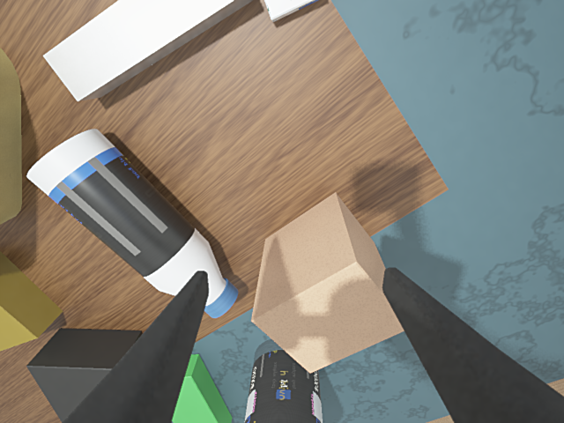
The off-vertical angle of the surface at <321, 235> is 0 degrees.
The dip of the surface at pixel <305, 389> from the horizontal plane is 90 degrees.
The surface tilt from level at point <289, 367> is 90 degrees.
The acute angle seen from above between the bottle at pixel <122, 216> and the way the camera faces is 41 degrees.
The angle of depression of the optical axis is 63 degrees.
